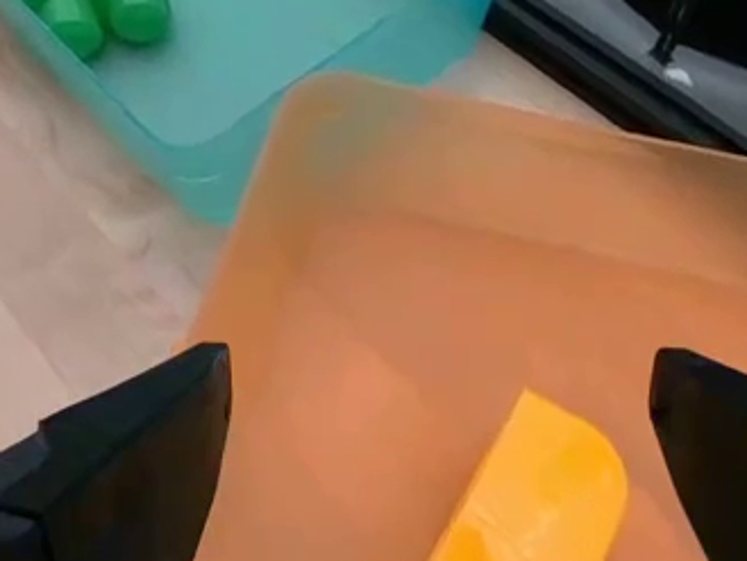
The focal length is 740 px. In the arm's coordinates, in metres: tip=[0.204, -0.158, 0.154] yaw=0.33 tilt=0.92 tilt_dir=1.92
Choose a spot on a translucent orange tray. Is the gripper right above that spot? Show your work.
Translucent orange tray: at (741, 287)
Where the gripper would land: (424, 557)
Gap right in the image ≈ 0.130 m
Gap up in the image ≈ 0.101 m
Image right, in the arm's axes = (cos(yaw), sin(yaw)) = (cos(0.33), sin(0.33)) = (0.946, 0.324)
Image up, in the arm's axes = (-sin(yaw), cos(yaw)) = (-0.324, 0.946)
Move = gap right · image right + gap up · image up = 0.130 · (0.946, 0.324) + 0.101 · (-0.324, 0.946) = (0.090, 0.138) m
New position = tip + move = (0.204, -0.158) + (0.090, 0.138) = (0.294, -0.020) m
Length of the move = √(0.090² + 0.138²) = 0.165 m
Lined up (within 0.02 m)? 0.165 ≥ 0.02, so no
